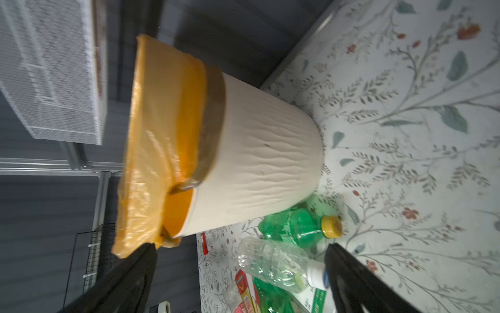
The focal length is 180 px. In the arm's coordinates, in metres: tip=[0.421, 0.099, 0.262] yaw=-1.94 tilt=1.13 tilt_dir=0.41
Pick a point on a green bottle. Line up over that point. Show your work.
Green bottle: at (294, 225)
Where the gripper would land: (239, 253)
Error right in the picture ≈ -0.122 m, ignoring height (the point only appears right of the landing spot because of the viewpoint)
Error up in the picture ≈ -0.016 m, ignoring height (the point only appears above the landing spot because of the viewpoint)
Picture right, in the arm's axes = (cos(yaw), sin(yaw)) = (cos(-1.94), sin(-1.94)) = (-0.361, -0.933)
Picture up, in the arm's axes = (-sin(yaw), cos(yaw)) = (0.933, -0.361)
Move = error right × picture right + error up × picture up = -0.122 × (-0.361, -0.933) + (-0.016) × (0.933, -0.361) = (0.029, 0.120) m
New position = tip + move = (0.421, 0.099) + (0.029, 0.120) = (0.450, 0.219) m
Distance to move = √(0.029² + 0.120²) = 0.123 m
Already lined up (within 0.02 m)? 0.123 ≥ 0.02, so no
